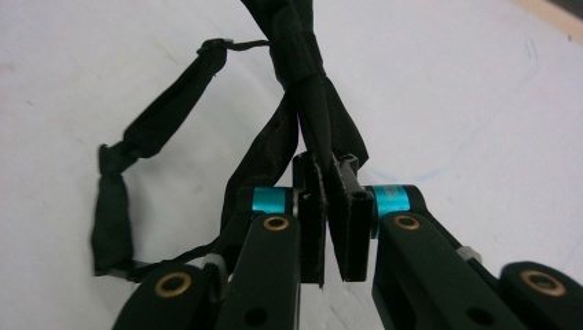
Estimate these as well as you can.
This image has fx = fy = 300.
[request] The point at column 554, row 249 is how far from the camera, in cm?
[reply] 15.2
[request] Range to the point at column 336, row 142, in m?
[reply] 0.111
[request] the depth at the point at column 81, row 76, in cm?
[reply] 18.2
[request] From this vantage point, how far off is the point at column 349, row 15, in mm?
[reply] 224
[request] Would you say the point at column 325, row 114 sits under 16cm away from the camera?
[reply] yep
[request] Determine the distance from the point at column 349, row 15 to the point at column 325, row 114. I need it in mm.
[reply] 165
